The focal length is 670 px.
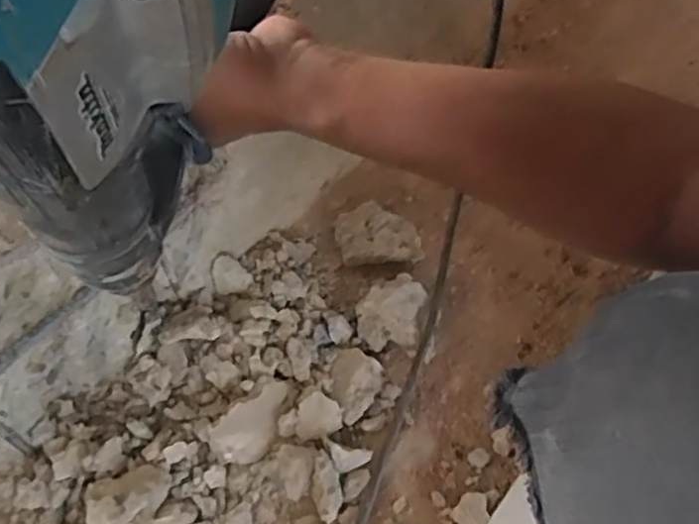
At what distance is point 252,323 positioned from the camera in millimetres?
601

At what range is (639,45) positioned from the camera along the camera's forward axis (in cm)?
83.9

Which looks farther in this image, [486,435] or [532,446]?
[486,435]

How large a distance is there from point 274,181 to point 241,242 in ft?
0.216

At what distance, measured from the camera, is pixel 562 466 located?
214 mm

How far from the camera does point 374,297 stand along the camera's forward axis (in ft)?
1.940

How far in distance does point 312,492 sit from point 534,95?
351mm

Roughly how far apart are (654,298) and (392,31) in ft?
1.656

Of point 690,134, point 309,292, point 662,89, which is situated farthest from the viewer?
point 662,89

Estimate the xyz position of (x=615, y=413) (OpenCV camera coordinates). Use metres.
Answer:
(0.080, 0.045, 0.193)

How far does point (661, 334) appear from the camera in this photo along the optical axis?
19.2 centimetres

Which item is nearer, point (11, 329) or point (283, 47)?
point (283, 47)

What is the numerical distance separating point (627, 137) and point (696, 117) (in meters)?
0.035

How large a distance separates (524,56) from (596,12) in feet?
0.467

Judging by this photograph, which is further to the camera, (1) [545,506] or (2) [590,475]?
(1) [545,506]

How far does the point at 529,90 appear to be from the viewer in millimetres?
337

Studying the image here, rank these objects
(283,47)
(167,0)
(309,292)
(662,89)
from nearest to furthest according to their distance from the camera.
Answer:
(167,0)
(283,47)
(309,292)
(662,89)

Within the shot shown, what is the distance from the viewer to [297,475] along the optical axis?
530 millimetres

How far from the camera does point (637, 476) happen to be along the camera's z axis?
186 mm

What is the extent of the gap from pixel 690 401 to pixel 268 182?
1.555 feet

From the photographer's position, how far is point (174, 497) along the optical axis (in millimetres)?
537

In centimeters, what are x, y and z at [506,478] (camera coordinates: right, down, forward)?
(13.2, 18.3, 54.4)

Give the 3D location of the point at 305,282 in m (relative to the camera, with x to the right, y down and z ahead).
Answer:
(-0.041, 0.021, 0.650)
